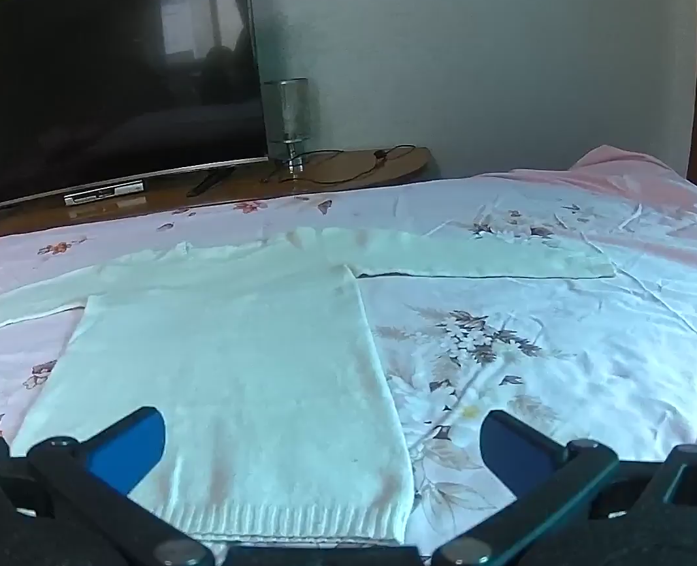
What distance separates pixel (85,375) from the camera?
47.4 cm.
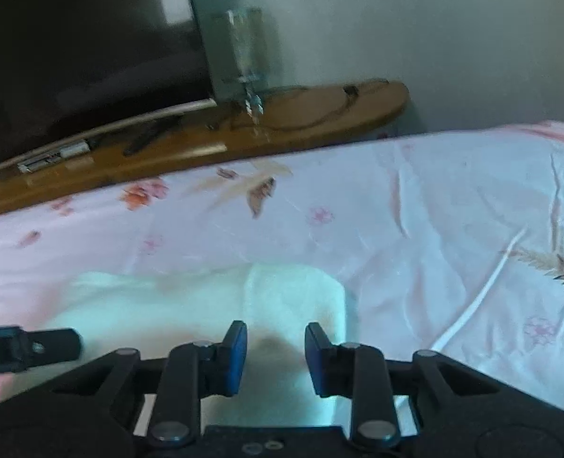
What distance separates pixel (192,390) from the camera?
7.0 cm.
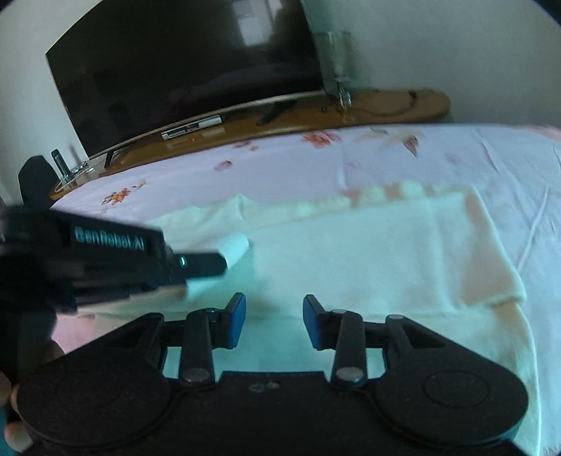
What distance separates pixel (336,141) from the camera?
39.8 cm.
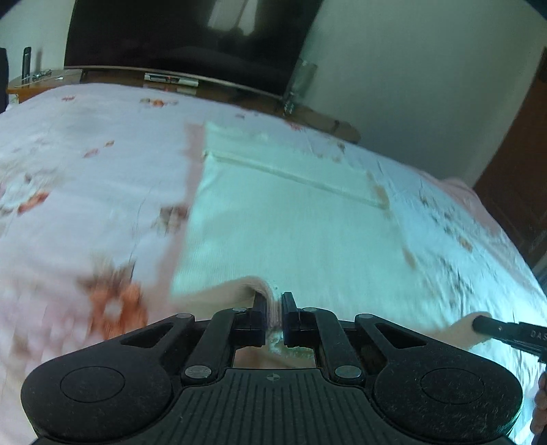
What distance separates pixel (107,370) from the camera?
5.2 cm.
